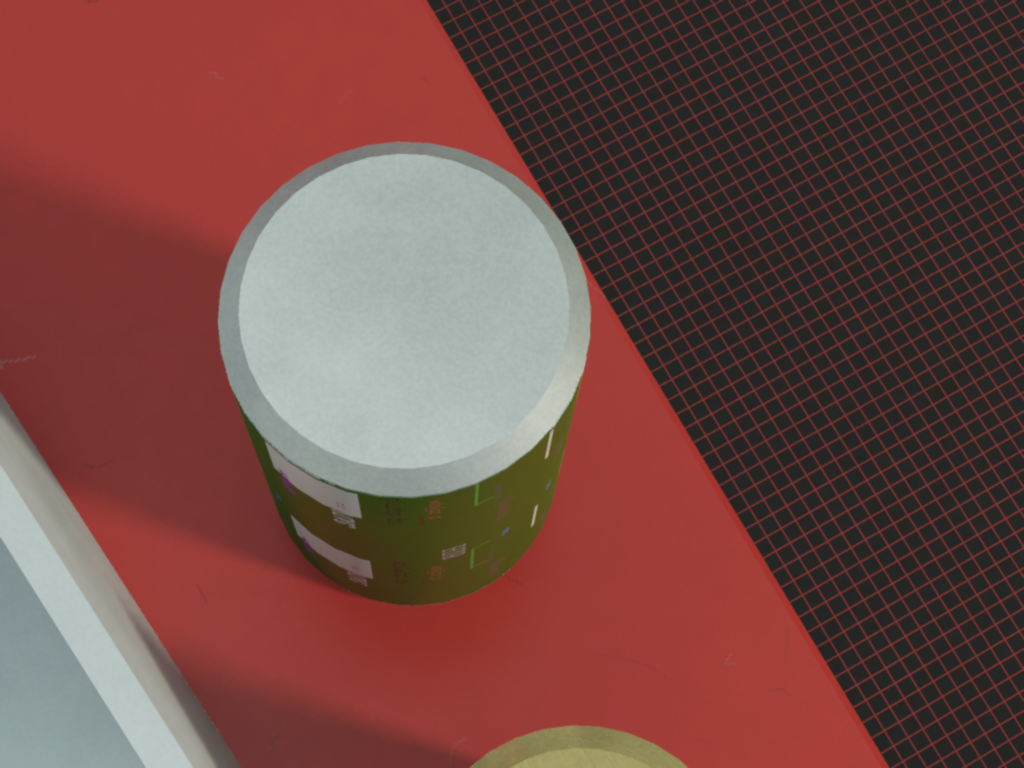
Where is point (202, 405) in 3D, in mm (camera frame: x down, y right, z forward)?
(5, -73, 473)

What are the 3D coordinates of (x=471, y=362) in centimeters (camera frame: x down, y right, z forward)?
(-0.4, -0.7, 35.0)

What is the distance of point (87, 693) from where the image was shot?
0.45 meters

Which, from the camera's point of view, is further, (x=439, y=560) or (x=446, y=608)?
(x=446, y=608)

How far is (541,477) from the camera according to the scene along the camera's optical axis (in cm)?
38.8

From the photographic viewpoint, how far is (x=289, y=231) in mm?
356

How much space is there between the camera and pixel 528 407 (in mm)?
349

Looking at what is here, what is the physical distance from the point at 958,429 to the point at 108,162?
1.01 m

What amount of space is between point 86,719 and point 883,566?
99.7 cm

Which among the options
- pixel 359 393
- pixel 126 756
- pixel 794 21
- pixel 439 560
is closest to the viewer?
pixel 359 393

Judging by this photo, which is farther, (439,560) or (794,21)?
(794,21)

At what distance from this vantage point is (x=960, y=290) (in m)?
1.44

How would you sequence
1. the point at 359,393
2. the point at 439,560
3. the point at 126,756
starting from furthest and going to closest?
1. the point at 126,756
2. the point at 439,560
3. the point at 359,393

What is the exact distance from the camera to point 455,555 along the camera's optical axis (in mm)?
406

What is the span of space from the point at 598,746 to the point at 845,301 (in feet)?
3.74

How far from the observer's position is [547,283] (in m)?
0.35

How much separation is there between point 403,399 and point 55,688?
147 mm

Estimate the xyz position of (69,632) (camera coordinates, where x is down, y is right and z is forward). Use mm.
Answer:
(36, -63, 288)

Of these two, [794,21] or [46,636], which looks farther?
[794,21]

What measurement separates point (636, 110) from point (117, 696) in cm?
121.6

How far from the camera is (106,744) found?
1.469 feet

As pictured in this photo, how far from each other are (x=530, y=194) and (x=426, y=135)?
0.14 metres

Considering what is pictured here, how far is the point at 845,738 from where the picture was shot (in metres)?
0.46
